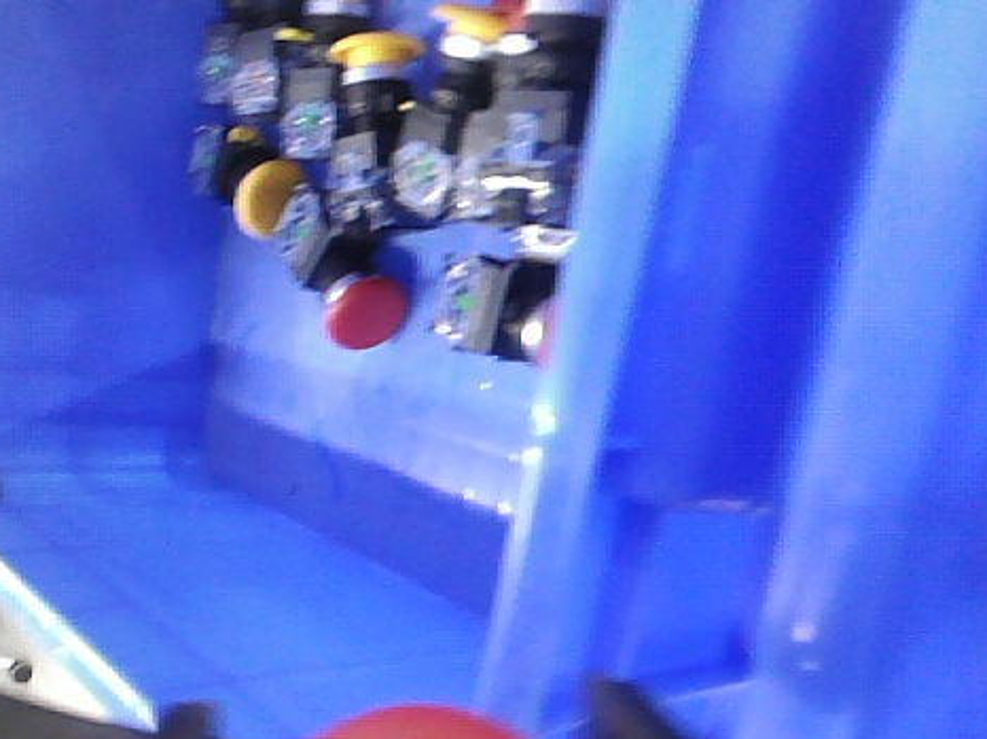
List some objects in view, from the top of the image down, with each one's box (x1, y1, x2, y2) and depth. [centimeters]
yellow push button: [328, 32, 426, 70]; 40.6 cm
yellow push button: [233, 159, 305, 239]; 49.0 cm

